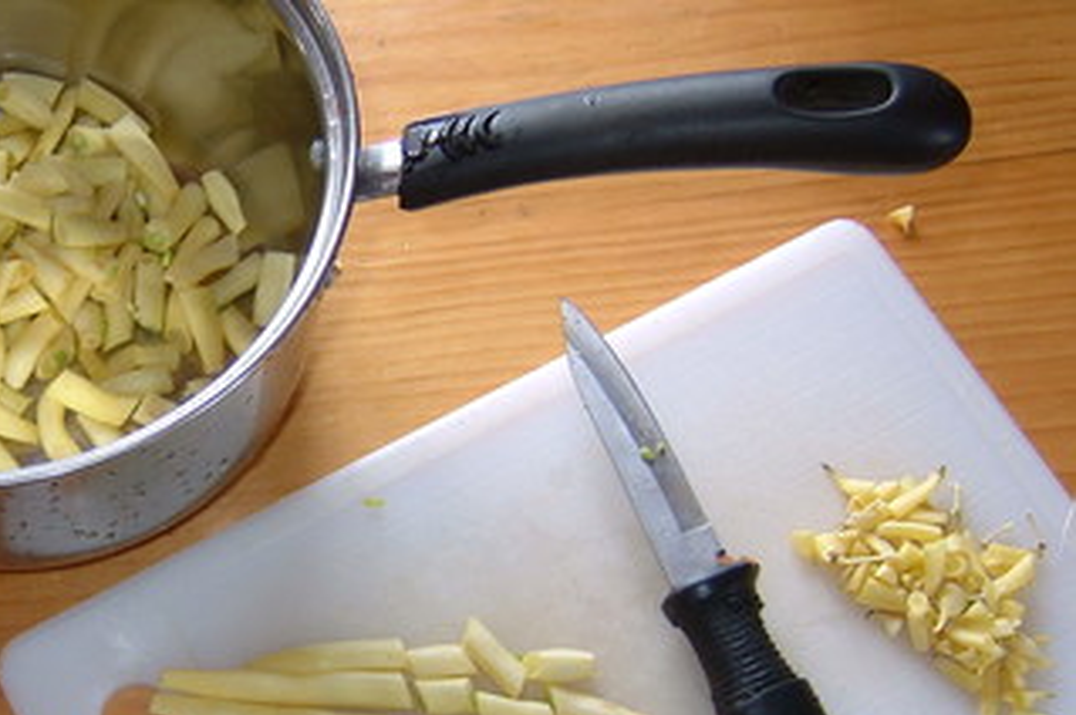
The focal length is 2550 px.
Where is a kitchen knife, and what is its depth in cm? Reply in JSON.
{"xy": [747, 676], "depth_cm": 71.3}
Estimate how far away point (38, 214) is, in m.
0.745
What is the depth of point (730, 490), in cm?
76.6
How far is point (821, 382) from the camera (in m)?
0.779
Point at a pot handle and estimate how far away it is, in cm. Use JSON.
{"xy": [686, 133], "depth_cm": 66.2}
